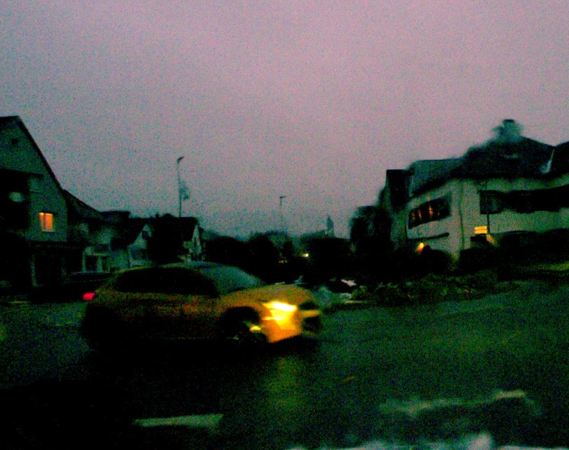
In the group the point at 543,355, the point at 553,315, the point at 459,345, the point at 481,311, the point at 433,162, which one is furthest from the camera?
the point at 433,162

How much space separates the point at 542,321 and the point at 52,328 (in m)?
11.3

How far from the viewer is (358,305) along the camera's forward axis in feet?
43.4

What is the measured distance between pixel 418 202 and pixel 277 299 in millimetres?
39758

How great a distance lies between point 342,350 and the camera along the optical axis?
26.4 ft

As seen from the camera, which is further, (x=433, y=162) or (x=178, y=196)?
(x=433, y=162)

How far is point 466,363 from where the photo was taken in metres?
6.37

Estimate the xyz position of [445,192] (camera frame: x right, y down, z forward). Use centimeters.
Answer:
(1238, -261, 3888)

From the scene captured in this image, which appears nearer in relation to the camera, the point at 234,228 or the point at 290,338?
the point at 290,338

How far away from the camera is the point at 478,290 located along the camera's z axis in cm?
1521

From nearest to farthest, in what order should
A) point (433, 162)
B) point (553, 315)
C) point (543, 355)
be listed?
point (543, 355), point (553, 315), point (433, 162)

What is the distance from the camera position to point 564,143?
3926cm

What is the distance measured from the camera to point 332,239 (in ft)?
64.6

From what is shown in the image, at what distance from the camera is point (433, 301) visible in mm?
13440

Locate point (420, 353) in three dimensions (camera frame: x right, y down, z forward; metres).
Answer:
(1.96, 1.82, 7.30)

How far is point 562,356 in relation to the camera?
624 cm

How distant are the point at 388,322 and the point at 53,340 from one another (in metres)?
6.62

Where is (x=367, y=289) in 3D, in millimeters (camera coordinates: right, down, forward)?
(2300, 1719, 14207)

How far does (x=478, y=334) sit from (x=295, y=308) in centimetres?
316

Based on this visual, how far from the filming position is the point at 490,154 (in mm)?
39866

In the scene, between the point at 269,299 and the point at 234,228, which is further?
the point at 234,228

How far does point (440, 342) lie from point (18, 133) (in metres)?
42.4

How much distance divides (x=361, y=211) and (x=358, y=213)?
68 cm
